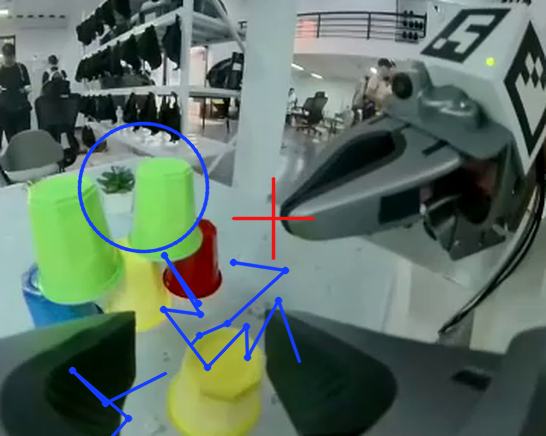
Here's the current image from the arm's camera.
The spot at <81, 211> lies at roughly 10.6 centimeters from the camera.
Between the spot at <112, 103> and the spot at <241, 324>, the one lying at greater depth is the spot at <112, 103>.
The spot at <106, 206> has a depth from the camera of 35.3 centimeters.
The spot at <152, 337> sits 19.0 centimeters from the camera.
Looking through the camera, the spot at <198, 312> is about 23.4 centimeters away.
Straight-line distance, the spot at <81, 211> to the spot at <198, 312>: 17.1 centimeters.
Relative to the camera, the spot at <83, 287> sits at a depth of 11.7 centimeters.
